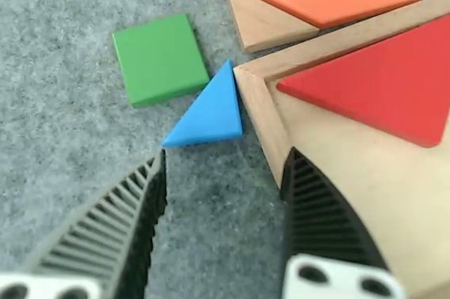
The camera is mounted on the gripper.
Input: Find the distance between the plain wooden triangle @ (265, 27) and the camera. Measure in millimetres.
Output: 147 mm
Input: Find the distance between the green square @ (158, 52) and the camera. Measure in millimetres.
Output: 141 mm
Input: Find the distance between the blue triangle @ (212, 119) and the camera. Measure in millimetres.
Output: 131 mm
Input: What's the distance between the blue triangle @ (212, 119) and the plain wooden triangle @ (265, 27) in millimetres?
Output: 47 mm
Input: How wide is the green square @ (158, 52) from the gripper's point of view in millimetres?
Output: 31 mm
